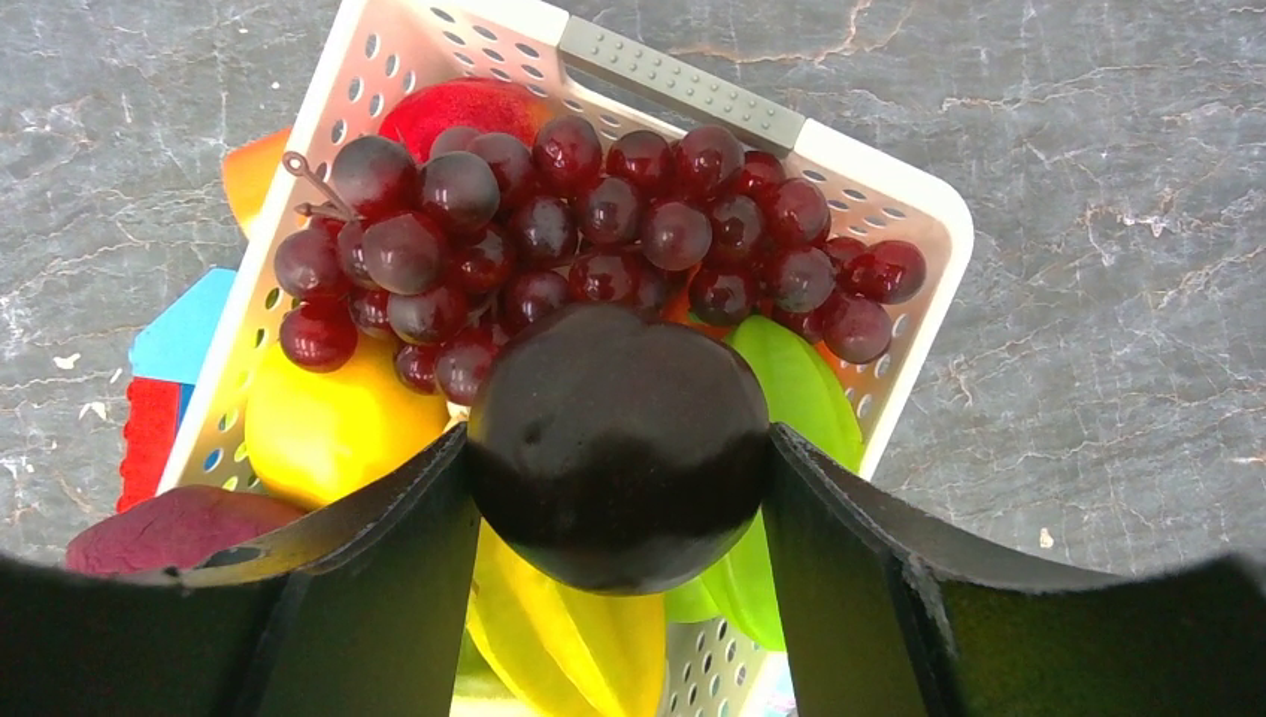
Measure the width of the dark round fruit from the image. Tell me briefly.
59 mm wide.
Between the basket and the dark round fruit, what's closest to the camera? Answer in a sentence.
The dark round fruit is nearer the lens.
